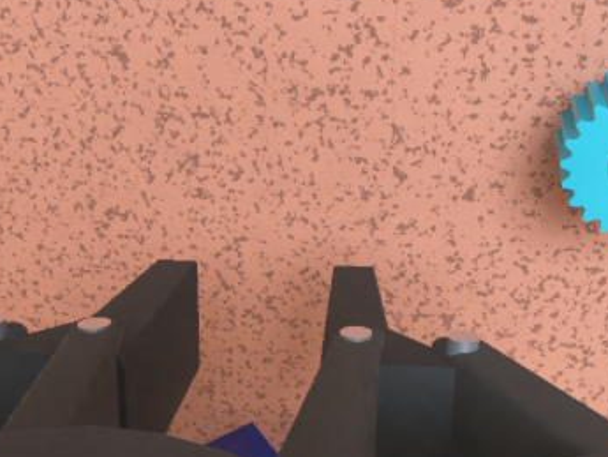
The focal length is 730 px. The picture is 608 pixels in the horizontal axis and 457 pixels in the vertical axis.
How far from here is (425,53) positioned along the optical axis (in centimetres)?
14.6

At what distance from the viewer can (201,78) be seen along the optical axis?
0.532 ft

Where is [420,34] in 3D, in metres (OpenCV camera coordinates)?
(0.023, -0.039, 0.145)

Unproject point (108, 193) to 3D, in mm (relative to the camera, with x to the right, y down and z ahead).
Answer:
(-47, -9, 181)

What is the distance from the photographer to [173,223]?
17.9 centimetres

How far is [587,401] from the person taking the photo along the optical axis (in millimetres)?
167

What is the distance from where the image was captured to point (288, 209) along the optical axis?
169mm

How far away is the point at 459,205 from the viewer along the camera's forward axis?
15.7 centimetres

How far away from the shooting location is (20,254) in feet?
0.641

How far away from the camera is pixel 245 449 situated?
0.189 meters

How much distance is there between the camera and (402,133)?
0.506 ft
